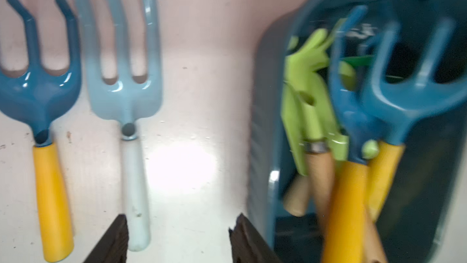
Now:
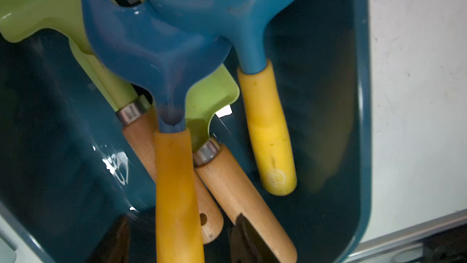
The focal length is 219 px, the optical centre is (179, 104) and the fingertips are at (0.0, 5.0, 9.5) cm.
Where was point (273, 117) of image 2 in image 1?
[389, 173]
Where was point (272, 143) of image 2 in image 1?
[381, 189]
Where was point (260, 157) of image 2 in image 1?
[367, 197]
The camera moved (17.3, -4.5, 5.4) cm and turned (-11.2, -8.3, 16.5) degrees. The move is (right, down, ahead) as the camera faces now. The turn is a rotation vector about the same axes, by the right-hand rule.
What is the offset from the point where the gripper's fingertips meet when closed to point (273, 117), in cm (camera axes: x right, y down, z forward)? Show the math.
In image 1: (389, 173)
Lens distortion: small
Without the rotation = (389, 173) rotated by (11.2, 8.3, -16.5) degrees = (463, 60)
Disparity in x = 463 − 273 = 190 px
Pixels from centre = 463 − 179 = 284 px
Depth = (focal length × move right − pixels from centre × move ahead) ÷ disparity = (219 × 17.3 − 284 × 5.4) ÷ 190 = (3788.7 − 1533.6) ÷ 190 = 2255.1 ÷ 190 = 11.9 cm
Right of the camera = (x − centre x) × depth ÷ focal length = (273 − 179) × 11.9 ÷ 219 = 5.1 cm
Down from the camera = (y − centre y) × depth ÷ focal length = (117 − 104) × 11.9 ÷ 219 = 0.7 cm
Offset = (right, down, depth) − fingertips = (5.1, 0.7, 11.9) − (0.0, 5.0, 9.5) = (5.1, -4.3, 2.4) cm
Between the fingers? no
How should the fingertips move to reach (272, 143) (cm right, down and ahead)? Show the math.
In image 1: (381, 189)
Lens distortion: small
Without the rotation = (381, 189) rotated by (11.2, 8.3, -16.5) degrees = (453, 81)
Disparity in x = 453 − 272 = 181 px
Pixels from centre = 453 − 179 = 274 px
Depth = (focal length × move right − pixels from centre × move ahead) ÷ disparity = (219 × 17.3 − 274 × 5.4) ÷ 181 = (3788.7 − 1479.6) ÷ 181 = 2309.1 ÷ 181 = 12.8 cm
Right of the camera ≈ 5.5 cm
Down from the camera ≈ 2.1 cm
Offset = (right, down, depth) − fingertips = (5.5, 2.1, 12.8) − (0.0, 5.0, 9.5) = (5.5, -2.9, 3.3) cm
Between the fingers? no
